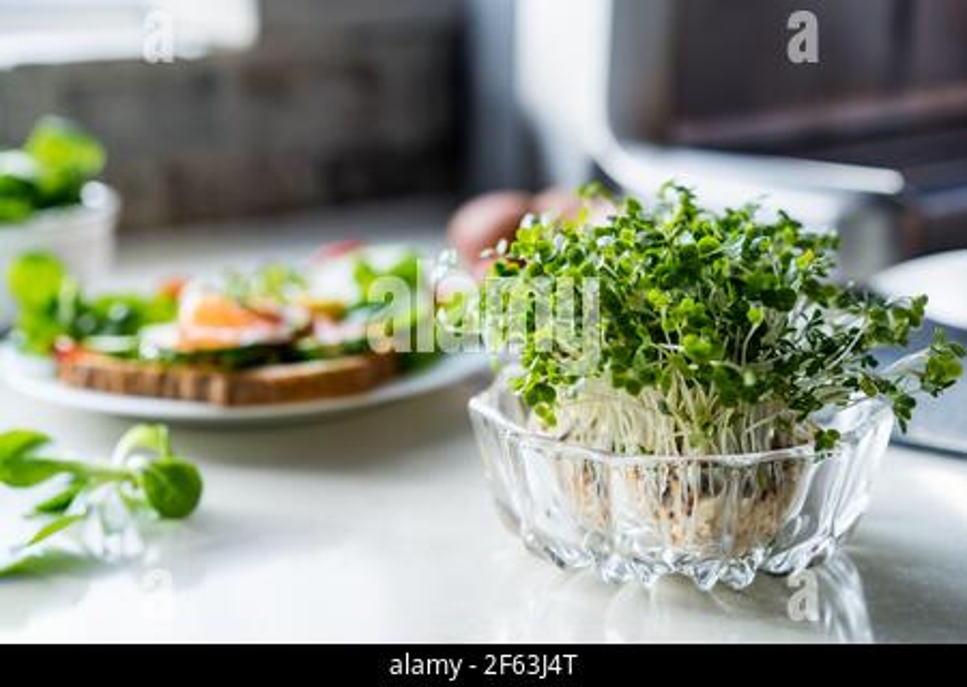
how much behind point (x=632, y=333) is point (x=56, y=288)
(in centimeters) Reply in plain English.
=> Point (x=56, y=288) is 27.3 centimetres farther back.
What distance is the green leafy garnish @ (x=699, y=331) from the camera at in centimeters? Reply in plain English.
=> That's 74.3 centimetres.
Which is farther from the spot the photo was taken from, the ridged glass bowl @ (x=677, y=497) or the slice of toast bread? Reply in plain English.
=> The slice of toast bread is more distant.
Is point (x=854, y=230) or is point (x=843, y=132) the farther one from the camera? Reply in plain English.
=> Looks like point (x=843, y=132).
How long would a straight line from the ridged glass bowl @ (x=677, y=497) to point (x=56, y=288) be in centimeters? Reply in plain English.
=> 36.0 centimetres
